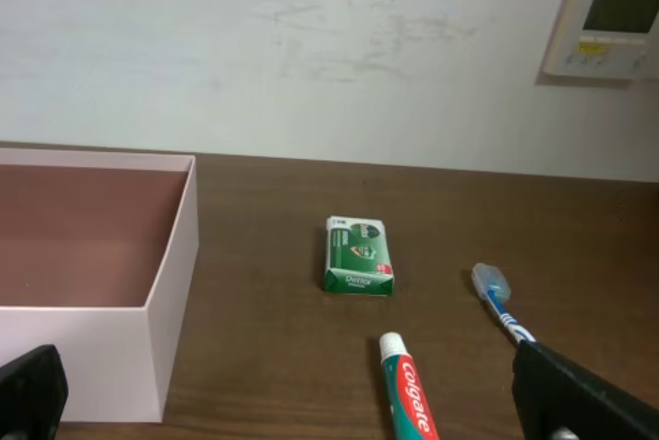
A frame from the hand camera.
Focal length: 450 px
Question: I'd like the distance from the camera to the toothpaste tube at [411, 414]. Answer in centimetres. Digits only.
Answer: 25.8

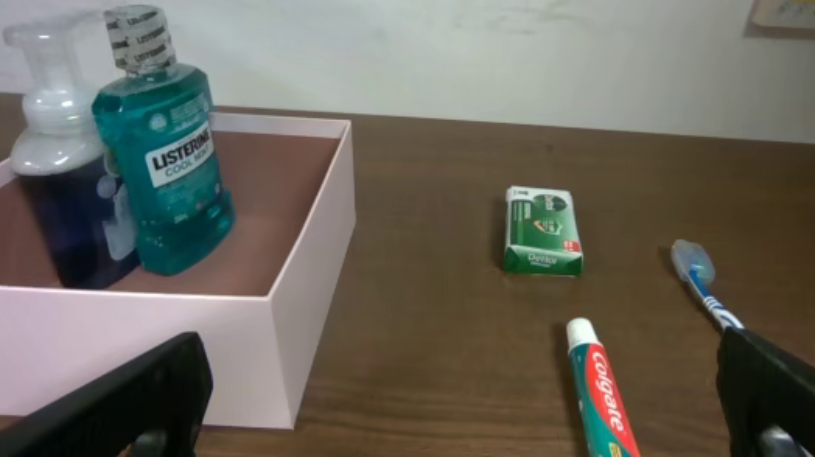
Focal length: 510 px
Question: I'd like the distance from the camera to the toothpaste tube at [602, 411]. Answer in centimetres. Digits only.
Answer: 25.8

